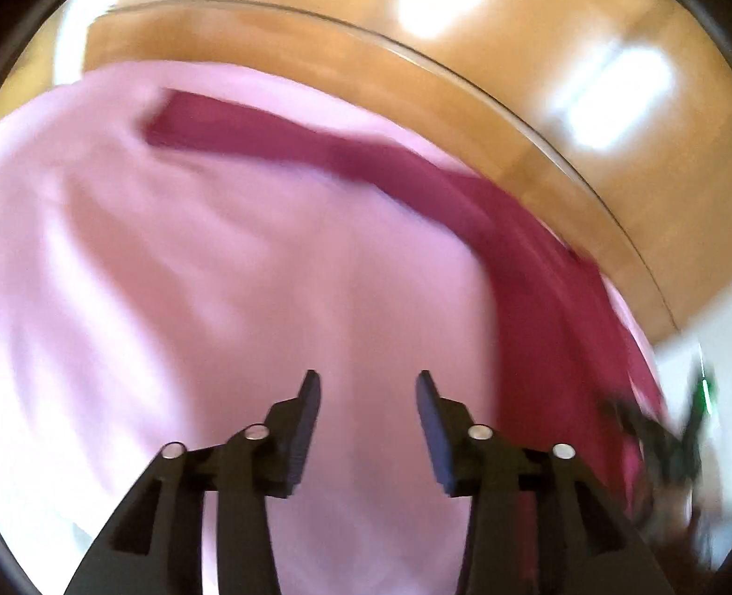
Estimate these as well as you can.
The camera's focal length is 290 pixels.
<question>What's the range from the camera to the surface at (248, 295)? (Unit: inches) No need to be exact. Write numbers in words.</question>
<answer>six inches</answer>
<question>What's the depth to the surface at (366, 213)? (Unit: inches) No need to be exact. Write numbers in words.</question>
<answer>ten inches</answer>
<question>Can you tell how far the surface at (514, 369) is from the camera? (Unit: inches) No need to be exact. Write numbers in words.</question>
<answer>eight inches</answer>
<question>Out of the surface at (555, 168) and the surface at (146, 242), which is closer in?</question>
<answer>the surface at (146, 242)</answer>
